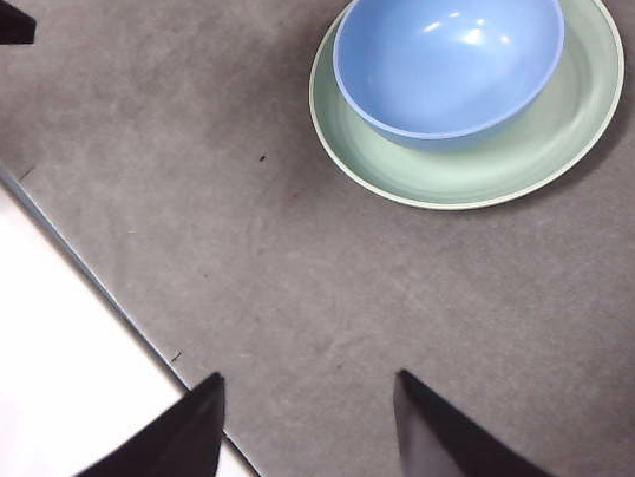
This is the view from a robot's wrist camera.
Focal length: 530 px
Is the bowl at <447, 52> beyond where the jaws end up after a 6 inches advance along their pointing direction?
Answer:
yes
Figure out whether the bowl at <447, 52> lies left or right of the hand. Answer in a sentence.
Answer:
From the hand's current position, the bowl at <447, 52> is to the right.
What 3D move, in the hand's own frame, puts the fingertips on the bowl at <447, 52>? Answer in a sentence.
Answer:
Measured from the fingertips in the gripper frame, the bowl at <447, 52> lies 3.9 inches to the right, 2.9 inches up and 12.0 inches forward.
